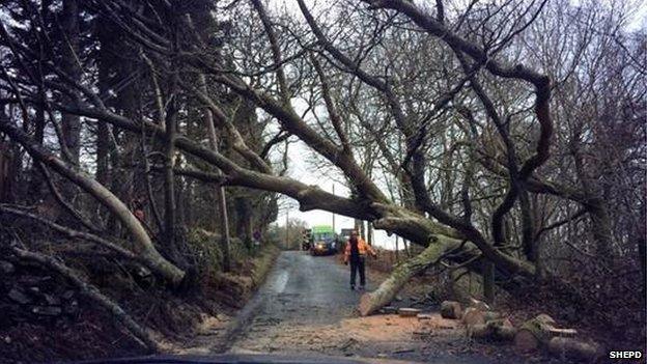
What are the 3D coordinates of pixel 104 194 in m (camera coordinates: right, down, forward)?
(-4.02, 0.23, 13.30)

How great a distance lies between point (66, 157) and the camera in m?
13.3

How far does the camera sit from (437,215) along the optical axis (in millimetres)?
15508

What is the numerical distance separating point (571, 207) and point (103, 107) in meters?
11.7

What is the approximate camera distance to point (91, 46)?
61.9 ft

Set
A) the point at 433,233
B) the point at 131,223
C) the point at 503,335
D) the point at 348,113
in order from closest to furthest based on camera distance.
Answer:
the point at 503,335, the point at 131,223, the point at 433,233, the point at 348,113

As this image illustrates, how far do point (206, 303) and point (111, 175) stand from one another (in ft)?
13.2

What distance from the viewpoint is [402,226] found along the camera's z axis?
16.4 metres

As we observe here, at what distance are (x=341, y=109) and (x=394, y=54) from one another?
2747 millimetres

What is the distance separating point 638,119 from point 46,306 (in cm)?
967

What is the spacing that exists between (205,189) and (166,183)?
50.0ft

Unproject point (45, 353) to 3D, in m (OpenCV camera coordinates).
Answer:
(-3.40, 2.09, 8.86)

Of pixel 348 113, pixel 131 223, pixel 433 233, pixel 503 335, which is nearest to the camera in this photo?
pixel 503 335

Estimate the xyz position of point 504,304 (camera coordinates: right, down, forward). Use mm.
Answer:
(3526, 2384, 14148)

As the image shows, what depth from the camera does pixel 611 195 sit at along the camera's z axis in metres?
13.0

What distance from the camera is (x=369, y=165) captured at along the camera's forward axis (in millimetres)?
25328

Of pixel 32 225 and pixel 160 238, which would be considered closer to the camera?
pixel 32 225

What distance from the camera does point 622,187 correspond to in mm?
11602

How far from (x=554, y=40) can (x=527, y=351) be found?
1077 cm

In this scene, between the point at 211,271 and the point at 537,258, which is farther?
the point at 211,271

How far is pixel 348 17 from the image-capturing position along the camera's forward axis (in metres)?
13.5

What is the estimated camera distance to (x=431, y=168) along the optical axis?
21.4 m

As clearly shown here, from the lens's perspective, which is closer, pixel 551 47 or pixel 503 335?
pixel 503 335
